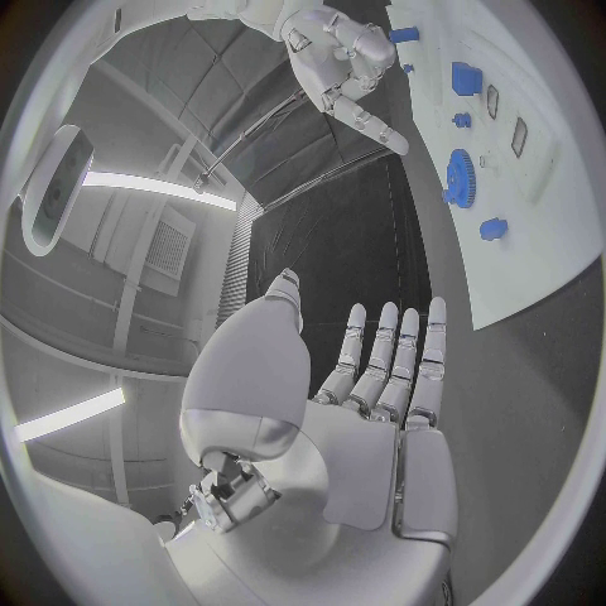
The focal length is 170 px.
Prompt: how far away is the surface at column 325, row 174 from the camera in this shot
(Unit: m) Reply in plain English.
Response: The distance from the camera to the surface at column 325, row 174 is 1.185 m.

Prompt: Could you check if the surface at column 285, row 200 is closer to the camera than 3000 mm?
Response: Yes.

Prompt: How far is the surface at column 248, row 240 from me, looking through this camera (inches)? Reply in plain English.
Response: In this image, the depth of the surface at column 248, row 240 is roughly 63.3 in.

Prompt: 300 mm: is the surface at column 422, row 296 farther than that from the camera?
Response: Yes.

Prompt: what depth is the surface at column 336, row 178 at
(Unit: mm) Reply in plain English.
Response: Relative to the camera, the surface at column 336, row 178 sits at a depth of 1010 mm.

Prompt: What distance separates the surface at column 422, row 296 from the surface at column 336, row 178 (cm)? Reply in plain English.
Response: The actual distance between the surface at column 422, row 296 and the surface at column 336, row 178 is close to 79.5 cm.

